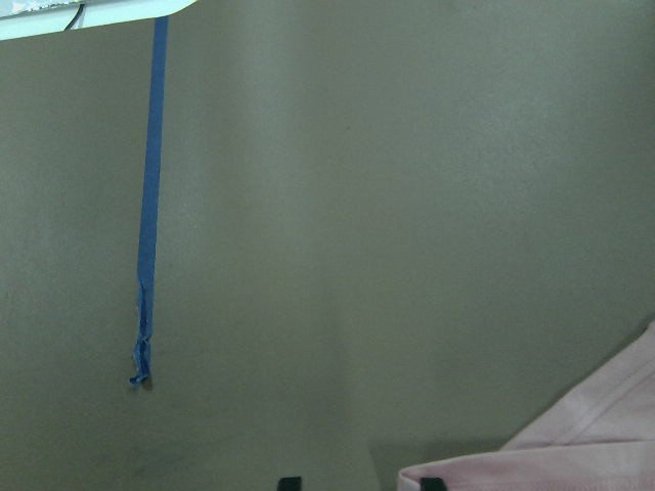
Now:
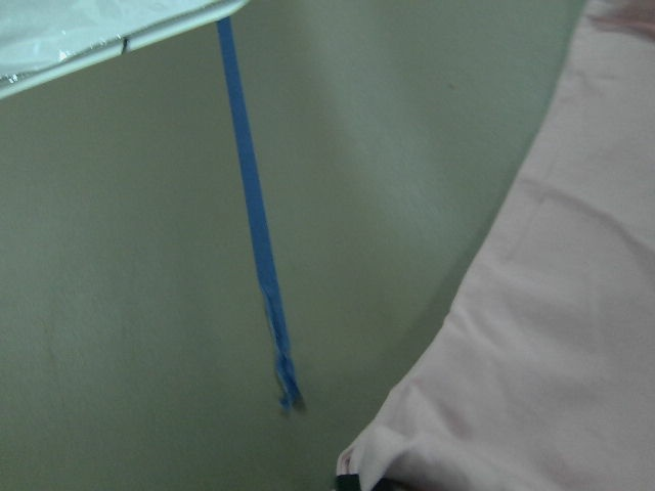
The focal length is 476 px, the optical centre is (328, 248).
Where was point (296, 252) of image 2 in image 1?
[174, 250]
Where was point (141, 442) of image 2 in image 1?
[6, 398]
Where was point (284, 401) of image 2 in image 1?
[136, 379]
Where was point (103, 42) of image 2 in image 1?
[54, 2]
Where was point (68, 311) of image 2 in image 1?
out of view
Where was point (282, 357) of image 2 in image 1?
[142, 341]
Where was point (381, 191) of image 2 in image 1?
[259, 208]
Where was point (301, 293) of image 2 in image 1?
[171, 287]
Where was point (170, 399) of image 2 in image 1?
[38, 364]
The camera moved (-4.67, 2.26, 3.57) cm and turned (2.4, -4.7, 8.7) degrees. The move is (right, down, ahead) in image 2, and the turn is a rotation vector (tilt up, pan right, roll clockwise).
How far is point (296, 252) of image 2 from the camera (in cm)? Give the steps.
In image 1: (174, 250)
Lens distortion: small
Corrected for the turn = (174, 250) rotated by (-2.4, 4.7, -8.7) degrees = (219, 290)
Shift in x = 219 - 296 = -77 px
Pixels from centre = 219 - 328 = -109 px
Depth = (focal length * move right - pixels from centre * move ahead) / shift = (476 * (-4.67) - (-109) * 3.57) / (-77) = (-2222.92 - (-389.13)) / (-77) = -1833.79 / (-77) = 23.8 cm
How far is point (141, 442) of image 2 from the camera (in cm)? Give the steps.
In image 1: (6, 398)
Lens distortion: small
Corrected for the turn = (6, 398) rotated by (-2.4, 4.7, -8.7) degrees = (82, 455)
Shift in x = 82 - 141 = -59 px
Pixels from centre = 82 - 328 = -246 px
Depth = (focal length * move right - pixels from centre * move ahead) / shift = (476 * (-4.67) - (-246) * 3.57) / (-59) = (-2222.92 - (-878.22)) / (-59) = -1344.7 / (-59) = 22.8 cm
